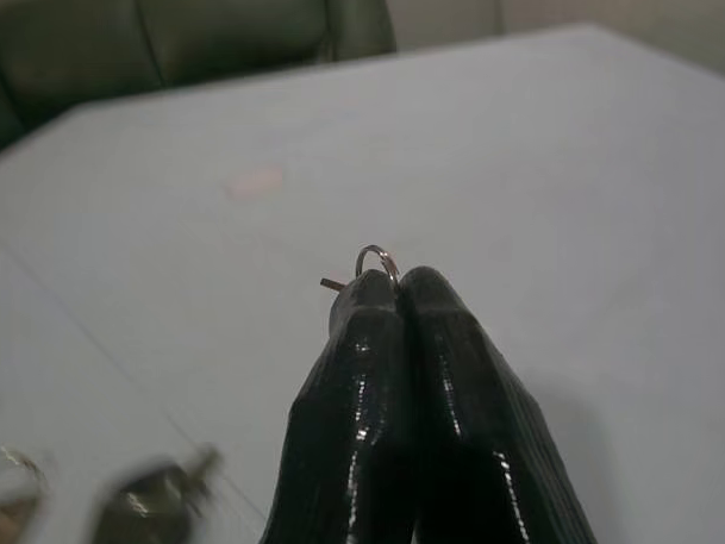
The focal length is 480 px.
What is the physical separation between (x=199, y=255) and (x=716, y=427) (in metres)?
0.271

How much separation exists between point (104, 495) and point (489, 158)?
30.4 cm

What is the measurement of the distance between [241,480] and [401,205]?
0.200 m

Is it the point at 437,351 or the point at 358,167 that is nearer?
the point at 437,351

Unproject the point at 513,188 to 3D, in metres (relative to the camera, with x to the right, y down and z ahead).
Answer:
(0.096, -0.053, 0.309)

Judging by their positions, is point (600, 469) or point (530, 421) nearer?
point (530, 421)

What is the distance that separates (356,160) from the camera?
39.5 cm

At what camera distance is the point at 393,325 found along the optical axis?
0.235 ft

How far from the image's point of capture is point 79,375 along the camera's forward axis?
22.9 centimetres

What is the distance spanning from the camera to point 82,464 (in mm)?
184

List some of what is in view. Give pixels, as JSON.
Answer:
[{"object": "small metal key ring", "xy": [377, 260]}]

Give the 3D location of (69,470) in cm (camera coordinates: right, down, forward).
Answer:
(-11.1, 7.5, 18.3)

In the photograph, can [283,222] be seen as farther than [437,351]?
Yes

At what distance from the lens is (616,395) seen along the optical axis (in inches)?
6.71

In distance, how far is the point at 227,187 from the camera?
393 mm

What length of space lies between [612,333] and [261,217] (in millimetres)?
233

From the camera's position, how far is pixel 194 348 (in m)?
0.231

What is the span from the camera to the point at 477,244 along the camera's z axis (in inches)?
10.36
